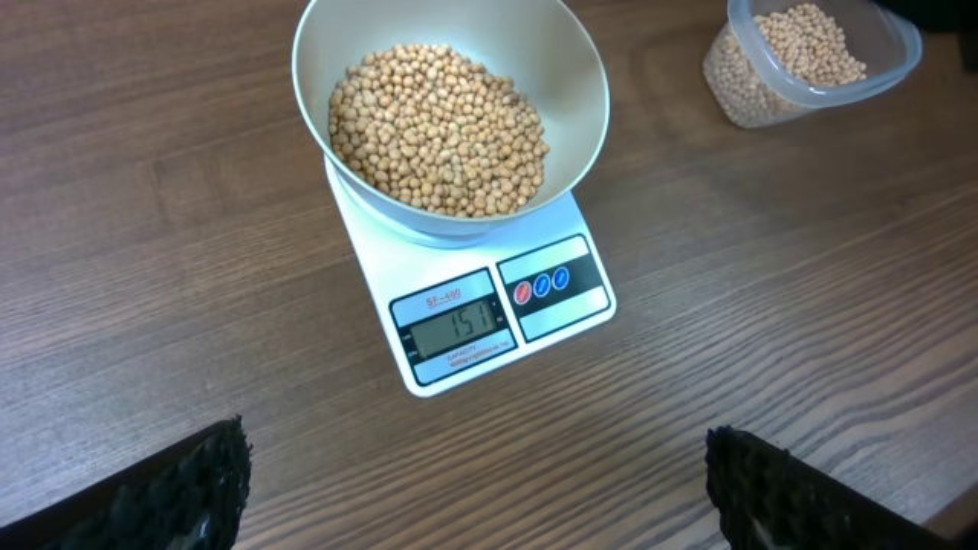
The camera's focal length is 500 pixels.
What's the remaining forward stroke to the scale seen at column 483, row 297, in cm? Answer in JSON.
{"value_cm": 20.7}
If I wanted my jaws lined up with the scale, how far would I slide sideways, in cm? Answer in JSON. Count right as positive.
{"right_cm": -0.5}
